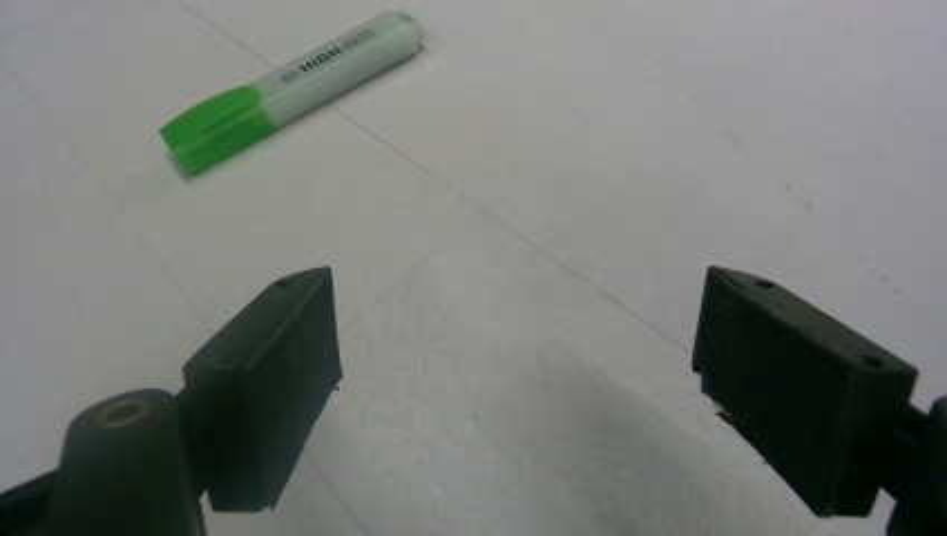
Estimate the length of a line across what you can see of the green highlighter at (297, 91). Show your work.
Real span ≈ 2.1 cm
Edge pixels: (284, 67), (308, 110)
Span in the image = sqrt((308 - 284)^2 + (110 - 67)^2) = 49 px
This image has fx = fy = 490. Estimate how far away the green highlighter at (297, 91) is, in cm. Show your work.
Depth = focal length * real span / span in the image = 490 * 2.1 / 49 = 21.0 cm
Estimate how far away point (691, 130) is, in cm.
18.3
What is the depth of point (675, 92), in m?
0.196
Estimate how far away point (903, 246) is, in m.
0.149
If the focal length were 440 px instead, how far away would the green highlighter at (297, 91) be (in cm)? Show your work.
Depth = focal length * real span / span in the image = 440 * 2.1 / 49 = 18.9 cm
